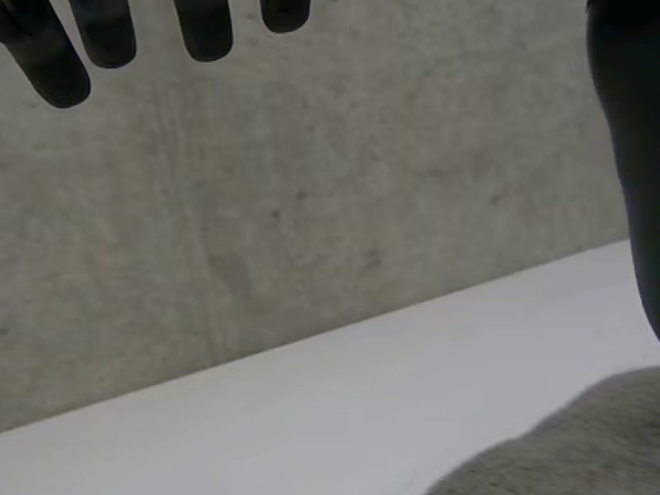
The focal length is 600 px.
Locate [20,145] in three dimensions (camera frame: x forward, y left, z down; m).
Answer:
(0.584, 0.310, -0.102)

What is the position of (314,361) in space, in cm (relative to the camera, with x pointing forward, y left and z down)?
(62.1, 1.6, 11.9)

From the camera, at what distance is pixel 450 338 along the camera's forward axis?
2.014 ft

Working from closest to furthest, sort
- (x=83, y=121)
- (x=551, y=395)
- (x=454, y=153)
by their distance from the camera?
(x=551, y=395) → (x=83, y=121) → (x=454, y=153)

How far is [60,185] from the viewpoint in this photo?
0.600 m

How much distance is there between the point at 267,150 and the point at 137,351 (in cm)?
26.8

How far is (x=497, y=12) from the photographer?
2.667 ft

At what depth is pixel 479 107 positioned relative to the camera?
31.80 inches

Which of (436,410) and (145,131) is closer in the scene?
(436,410)

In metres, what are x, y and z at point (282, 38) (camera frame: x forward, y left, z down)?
(0.692, 0.055, -0.241)

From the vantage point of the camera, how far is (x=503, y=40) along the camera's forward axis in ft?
2.688

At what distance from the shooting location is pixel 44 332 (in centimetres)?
59.8

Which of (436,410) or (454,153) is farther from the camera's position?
(454,153)

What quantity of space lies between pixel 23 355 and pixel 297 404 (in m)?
0.296

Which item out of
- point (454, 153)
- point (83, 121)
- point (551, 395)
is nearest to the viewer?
point (551, 395)

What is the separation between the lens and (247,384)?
0.589m

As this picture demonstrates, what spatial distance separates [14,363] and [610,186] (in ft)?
2.718

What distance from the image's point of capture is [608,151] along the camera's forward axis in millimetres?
903

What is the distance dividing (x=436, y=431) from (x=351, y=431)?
6.4 centimetres

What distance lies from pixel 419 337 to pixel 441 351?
0.170ft

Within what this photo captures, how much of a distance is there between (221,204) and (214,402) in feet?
0.743

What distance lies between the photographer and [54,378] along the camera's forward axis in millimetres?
603
